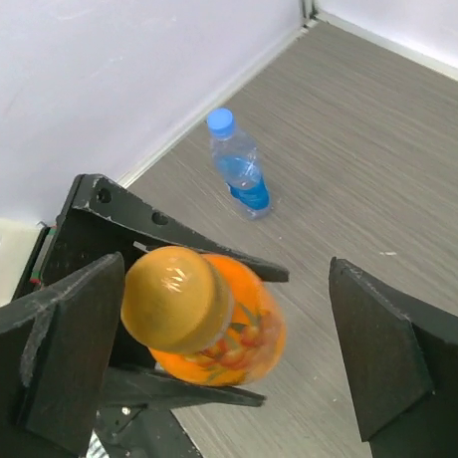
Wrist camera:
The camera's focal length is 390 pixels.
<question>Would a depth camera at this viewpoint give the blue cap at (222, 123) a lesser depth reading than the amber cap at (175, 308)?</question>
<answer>no</answer>
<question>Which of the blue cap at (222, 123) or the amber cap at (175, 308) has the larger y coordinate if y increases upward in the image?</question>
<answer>the blue cap</answer>
